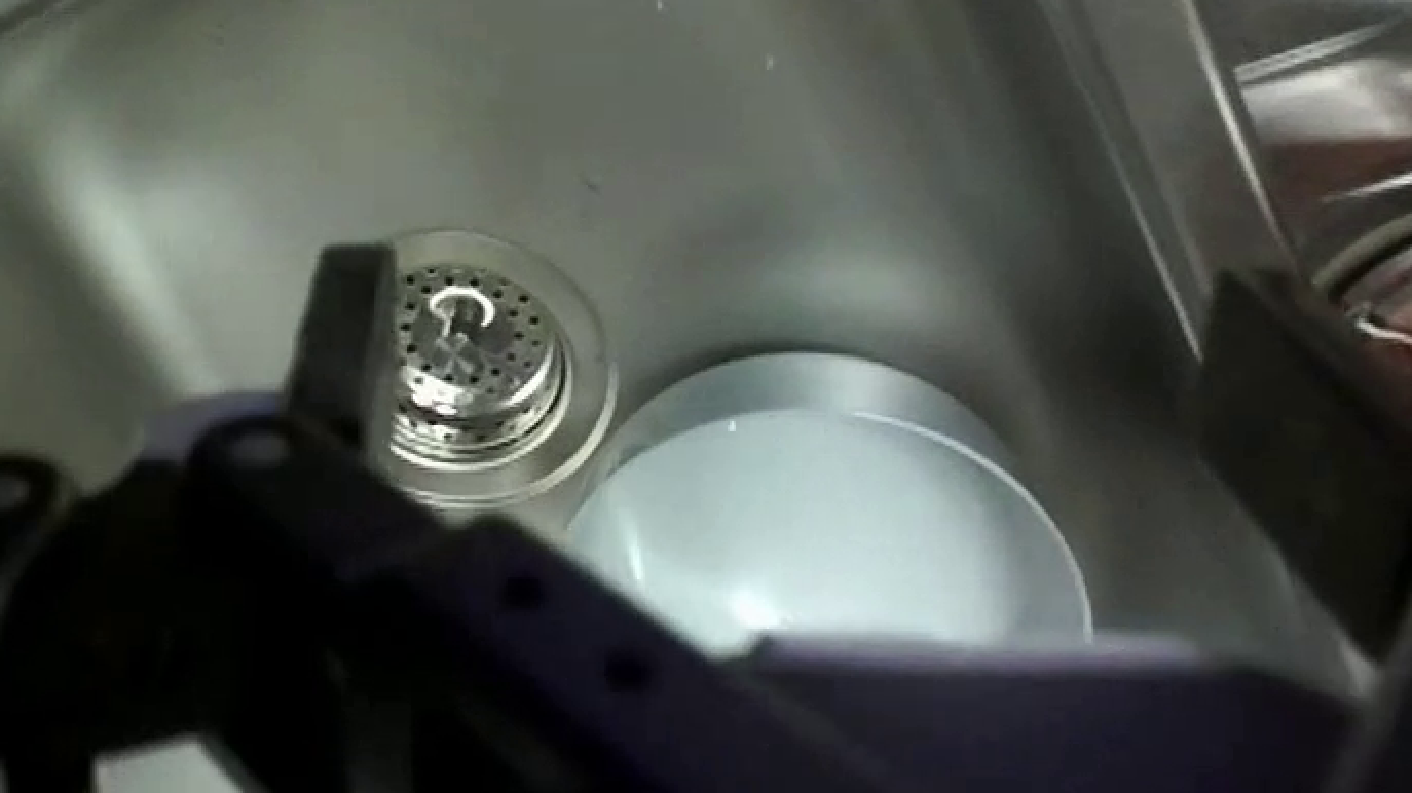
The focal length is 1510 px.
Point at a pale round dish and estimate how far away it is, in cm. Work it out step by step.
Position in the image: (821, 531)
Endpoints: (582, 503), (1034, 495)
Span in the image = sqrt((1034 - 582)^2 + (503 - 495)^2) = 452 px
Actual span: about 15.0 cm
Distance = focal length * actual span / span in the image = 1510 * 15.0 / 452 = 50.1 cm
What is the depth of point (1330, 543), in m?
0.13
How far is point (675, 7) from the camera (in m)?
0.48
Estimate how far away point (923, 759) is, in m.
0.09
